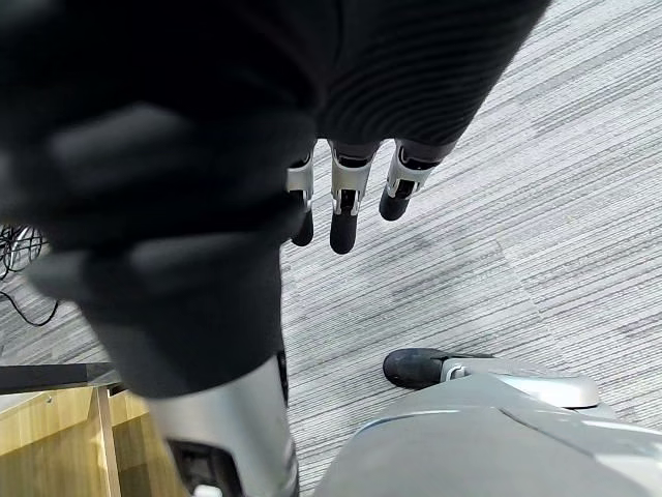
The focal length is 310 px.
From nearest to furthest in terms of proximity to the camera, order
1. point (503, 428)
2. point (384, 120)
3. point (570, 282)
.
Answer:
1. point (384, 120)
2. point (503, 428)
3. point (570, 282)

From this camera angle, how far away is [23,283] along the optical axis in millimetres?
887

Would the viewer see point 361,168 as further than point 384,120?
Yes

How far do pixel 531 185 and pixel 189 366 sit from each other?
0.60m

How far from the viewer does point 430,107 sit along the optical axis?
75 mm

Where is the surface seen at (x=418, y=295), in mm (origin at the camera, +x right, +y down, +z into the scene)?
(164, 57, 530)

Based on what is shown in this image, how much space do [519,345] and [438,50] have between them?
0.52 metres

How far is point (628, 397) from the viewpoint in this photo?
1.353 feet

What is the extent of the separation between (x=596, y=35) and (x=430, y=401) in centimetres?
70.2

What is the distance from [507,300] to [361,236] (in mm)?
261

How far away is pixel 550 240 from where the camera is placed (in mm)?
481

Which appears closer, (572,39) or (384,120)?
(384,120)

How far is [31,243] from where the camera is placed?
911mm

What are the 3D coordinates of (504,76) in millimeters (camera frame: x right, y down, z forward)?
(327, -334, 555)

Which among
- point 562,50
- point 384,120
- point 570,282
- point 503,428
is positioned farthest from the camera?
point 562,50

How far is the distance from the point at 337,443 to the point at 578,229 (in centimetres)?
51.3

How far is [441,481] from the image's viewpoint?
0.10 meters

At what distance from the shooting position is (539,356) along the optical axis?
0.46 metres

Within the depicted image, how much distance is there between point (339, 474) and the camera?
0.386 ft

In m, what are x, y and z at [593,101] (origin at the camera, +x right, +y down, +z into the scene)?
(0.442, -0.262, 0.499)

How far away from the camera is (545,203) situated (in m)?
0.49

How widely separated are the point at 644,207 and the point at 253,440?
0.63 meters

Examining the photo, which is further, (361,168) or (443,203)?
(443,203)
